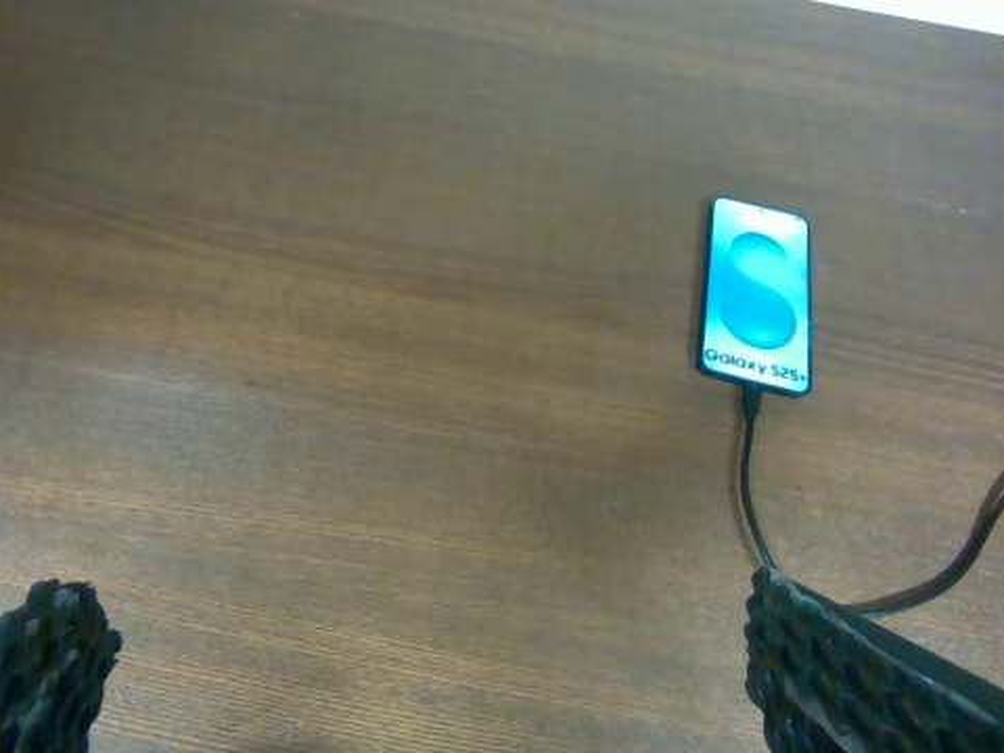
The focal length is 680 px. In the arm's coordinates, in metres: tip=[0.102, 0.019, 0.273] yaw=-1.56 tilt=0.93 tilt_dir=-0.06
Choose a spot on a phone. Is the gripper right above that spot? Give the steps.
Phone: pixel (756, 348)
Going straight down, the gripper lands at: (373, 695)
Gap right in the image ~ 0.247 m
Gap up in the image ~ 0.216 m
Image right, in the arm's axes = (cos(yaw), sin(yaw)) = (cos(-1.56), sin(-1.56)) = (0.011, -1.000)
Image up, in the arm's axes = (-sin(yaw), cos(yaw)) = (1.000, 0.011)
Move = gap right * image right + gap up * image up = 0.247 * (0.011, -1.000) + 0.216 * (1.000, 0.011) = (0.219, -0.245) m
Target = tip + move = (0.102, 0.019) + (0.219, -0.245) = (0.321, -0.226) m
Distance to move = sqrt(0.219**2 + (-0.245)**2) = 0.329 m
Lined up (within 0.02 m)? 0.329 >= 0.02, so no
